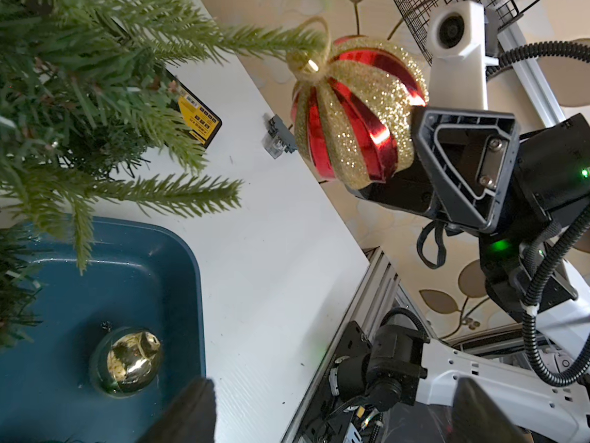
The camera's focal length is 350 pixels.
If the camera image were mistakenly flipped horizontally, would the shiny gold ball appear to the right or left of the gripper? right
In the camera image, with column numbers increasing rightward, does the shiny gold ball have a smaller or larger column number than the gripper? smaller
